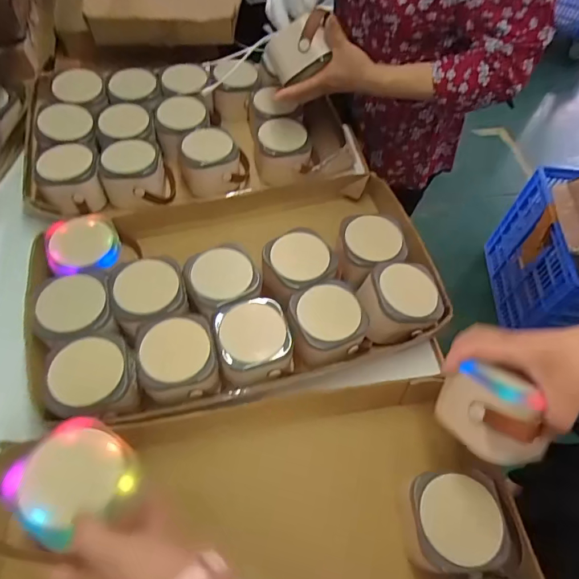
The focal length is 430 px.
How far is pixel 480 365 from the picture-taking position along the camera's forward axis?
39.5cm

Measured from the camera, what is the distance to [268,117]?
28.88 inches

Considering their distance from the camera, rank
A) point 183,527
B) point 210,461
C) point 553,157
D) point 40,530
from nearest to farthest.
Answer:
point 40,530 < point 183,527 < point 210,461 < point 553,157

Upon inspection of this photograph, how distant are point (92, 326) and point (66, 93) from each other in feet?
1.412

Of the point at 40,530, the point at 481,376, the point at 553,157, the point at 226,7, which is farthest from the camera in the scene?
the point at 553,157

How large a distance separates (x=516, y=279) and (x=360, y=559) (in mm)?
1082

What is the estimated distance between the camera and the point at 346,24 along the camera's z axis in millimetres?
710

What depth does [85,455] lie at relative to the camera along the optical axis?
1.187 feet

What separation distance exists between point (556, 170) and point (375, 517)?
3.870 ft

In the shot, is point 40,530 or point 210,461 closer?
point 40,530

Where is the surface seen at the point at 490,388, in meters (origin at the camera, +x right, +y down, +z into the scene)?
(0.178, 0.087, 0.381)

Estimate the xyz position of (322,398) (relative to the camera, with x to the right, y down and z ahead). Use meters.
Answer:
(0.038, 0.126, 0.500)

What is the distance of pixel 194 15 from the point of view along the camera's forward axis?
1100 mm

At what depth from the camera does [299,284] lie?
21.74 inches

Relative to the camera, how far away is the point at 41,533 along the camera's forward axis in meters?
0.322

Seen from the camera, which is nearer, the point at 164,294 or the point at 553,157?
the point at 164,294

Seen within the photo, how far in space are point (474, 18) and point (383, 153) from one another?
27.6 centimetres

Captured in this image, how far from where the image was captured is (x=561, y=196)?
115.2 cm

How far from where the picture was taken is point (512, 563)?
40.4 centimetres

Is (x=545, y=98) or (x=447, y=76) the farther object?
(x=545, y=98)

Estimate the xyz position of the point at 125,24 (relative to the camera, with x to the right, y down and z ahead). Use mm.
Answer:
(-291, -469, 762)

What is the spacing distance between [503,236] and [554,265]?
34.3 cm

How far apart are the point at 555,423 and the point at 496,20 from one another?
511 mm
